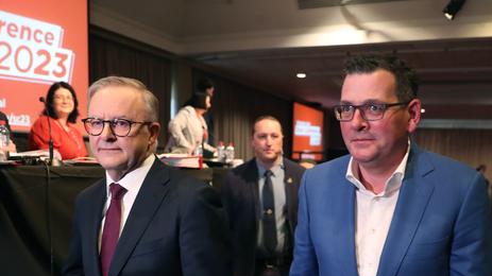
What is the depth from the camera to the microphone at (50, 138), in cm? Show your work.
Opposite edges: (43, 97), (53, 165)
Actual size across the line of sight ≈ 37.3 cm
Apparent size = √((53 - 43)² + (165 - 97)²) = 69 px
Focal length ≈ 420 px
Depth = focal length × actual size / apparent size = 420 × 37.3 / 69 = 227.0 cm
